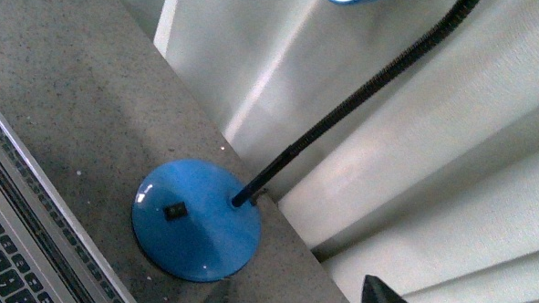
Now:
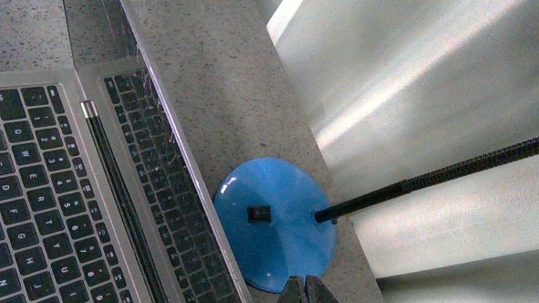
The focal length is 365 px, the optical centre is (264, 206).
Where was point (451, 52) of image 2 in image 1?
[302, 26]
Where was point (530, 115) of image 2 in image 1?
[382, 66]
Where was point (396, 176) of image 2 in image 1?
hidden
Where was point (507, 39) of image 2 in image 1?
[340, 5]
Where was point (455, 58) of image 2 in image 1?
[307, 31]
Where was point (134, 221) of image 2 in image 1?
[52, 245]
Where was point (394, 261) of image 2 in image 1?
[318, 226]
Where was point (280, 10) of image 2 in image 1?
[161, 22]
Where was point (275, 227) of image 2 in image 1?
[198, 221]
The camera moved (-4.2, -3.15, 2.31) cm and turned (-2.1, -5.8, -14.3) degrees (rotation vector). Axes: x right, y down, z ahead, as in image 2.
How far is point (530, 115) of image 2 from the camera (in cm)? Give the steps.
Match in image 1: (382, 66)
Lens distortion: small
With the camera's turn undone = (382, 66) rotated by (2.1, 5.8, 14.3) degrees = (461, 84)
Shift in x = 461 - 530 = -69 px
Pixels from centre = 461 - 264 = 197 px
Depth = (focal length * move right - pixels from centre * move ahead) / shift = (365 * (-4.2) - 197 * 2.31) / (-69) = (-1533 - 455.07) / (-69) = -1988.07 / (-69) = 28.8 cm
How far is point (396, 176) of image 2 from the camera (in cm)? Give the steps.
Match in image 1: hidden, so can't triangulate
Depth by eye ~ 40.0 cm
